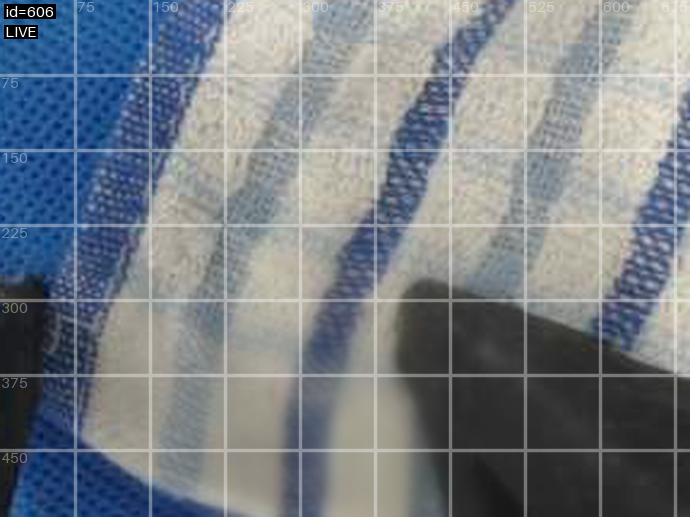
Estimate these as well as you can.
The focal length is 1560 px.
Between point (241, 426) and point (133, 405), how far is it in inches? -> 0.4 inches.
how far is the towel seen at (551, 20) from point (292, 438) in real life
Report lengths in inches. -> 1.8 inches.
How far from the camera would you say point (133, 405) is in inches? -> 6.1 inches.
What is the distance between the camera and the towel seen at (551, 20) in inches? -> 5.6 inches.
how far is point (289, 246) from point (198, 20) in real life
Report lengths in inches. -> 0.9 inches.
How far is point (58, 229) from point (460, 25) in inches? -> 1.8 inches.
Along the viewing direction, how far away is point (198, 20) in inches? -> 5.8 inches.
